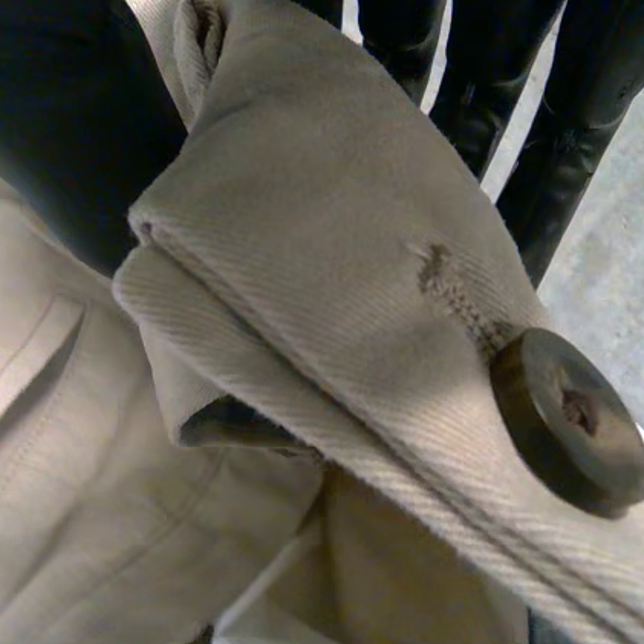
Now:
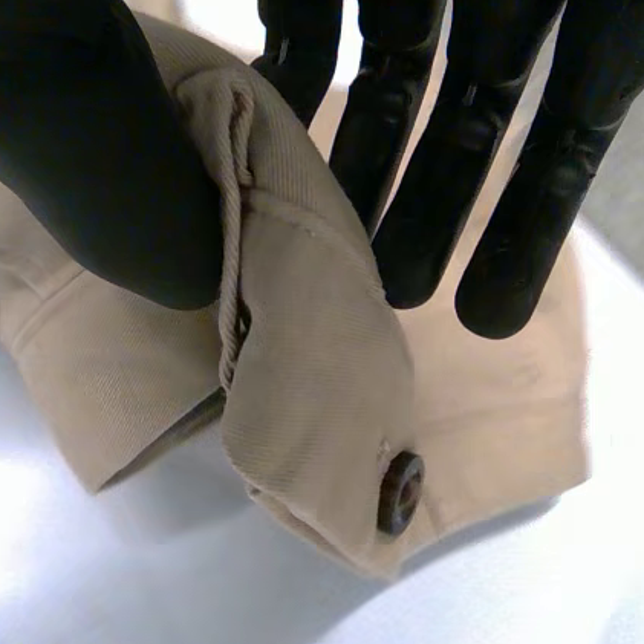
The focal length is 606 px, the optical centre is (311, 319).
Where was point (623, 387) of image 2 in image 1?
out of view
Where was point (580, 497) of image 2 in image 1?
out of view
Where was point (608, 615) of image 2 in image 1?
out of view
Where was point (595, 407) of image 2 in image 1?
out of view
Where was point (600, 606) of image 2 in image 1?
out of view
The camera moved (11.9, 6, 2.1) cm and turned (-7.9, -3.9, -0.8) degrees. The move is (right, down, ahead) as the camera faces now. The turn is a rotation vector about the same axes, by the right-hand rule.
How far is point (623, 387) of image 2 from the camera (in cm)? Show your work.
Same point in image 1: out of view, so can't triangulate
Depth ≈ 49.6 cm
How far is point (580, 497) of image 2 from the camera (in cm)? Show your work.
Same point in image 1: out of view, so can't triangulate
Depth ≈ 36.5 cm
